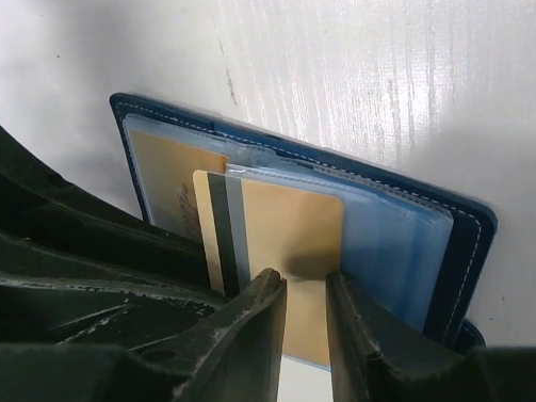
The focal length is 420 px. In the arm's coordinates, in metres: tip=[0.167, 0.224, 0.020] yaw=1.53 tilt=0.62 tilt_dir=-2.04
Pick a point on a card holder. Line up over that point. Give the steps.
Card holder: at (473, 227)
Where the gripper would land: (312, 271)
Gap right in the image: about 0.049 m
Gap up in the image: about 0.035 m
Image right, in the arm's axes = (cos(yaw), sin(yaw)) = (cos(1.53), sin(1.53)) = (0.041, 0.999)
Image up, in the arm's axes = (-sin(yaw), cos(yaw)) = (-0.999, 0.041)
Move = gap right * image right + gap up * image up = 0.049 * (0.041, 0.999) + 0.035 * (-0.999, 0.041) = (-0.033, 0.050) m
Goal = tip + move = (0.167, 0.224) + (-0.033, 0.050) = (0.134, 0.274) m
Distance to move = sqrt((-0.033)^2 + 0.050^2) = 0.060 m
Lined up before the move (within 0.02 m)? 0.060 >= 0.02, so no
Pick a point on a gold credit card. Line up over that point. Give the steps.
Gold credit card: at (258, 225)
Where the gripper would land: (312, 271)
Gap right in the image: about -0.021 m
Gap up in the image: about 0.015 m
Image right, in the arm's axes = (cos(yaw), sin(yaw)) = (cos(1.53), sin(1.53)) = (0.041, 0.999)
Image up, in the arm's axes = (-sin(yaw), cos(yaw)) = (-0.999, 0.041)
Move = gap right * image right + gap up * image up = -0.021 * (0.041, 0.999) + 0.015 * (-0.999, 0.041) = (-0.016, -0.020) m
Goal = tip + move = (0.167, 0.224) + (-0.016, -0.020) = (0.151, 0.204) m
Distance to move = sqrt((-0.016)^2 + (-0.020)^2) = 0.026 m
Lined up before the move (within 0.02 m)? 0.026 >= 0.02, so no
